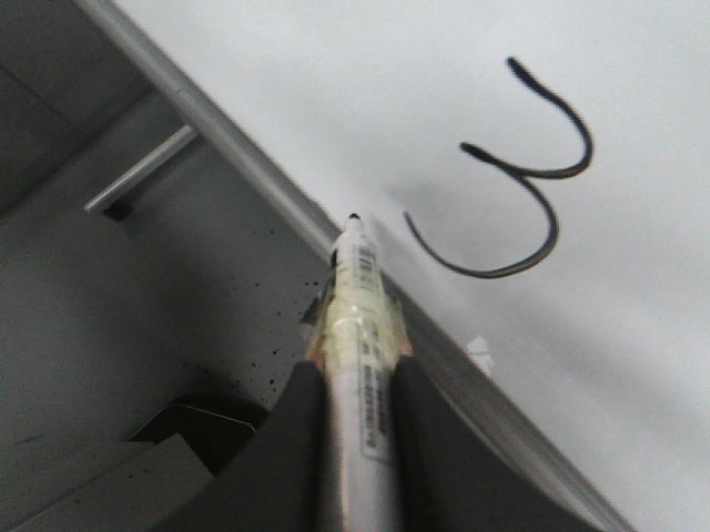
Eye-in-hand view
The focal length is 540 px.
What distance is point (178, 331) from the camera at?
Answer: 1138 millimetres.
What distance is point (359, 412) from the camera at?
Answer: 98 millimetres.
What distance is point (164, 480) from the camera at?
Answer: 756 millimetres.
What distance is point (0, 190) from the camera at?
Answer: 1207 millimetres.
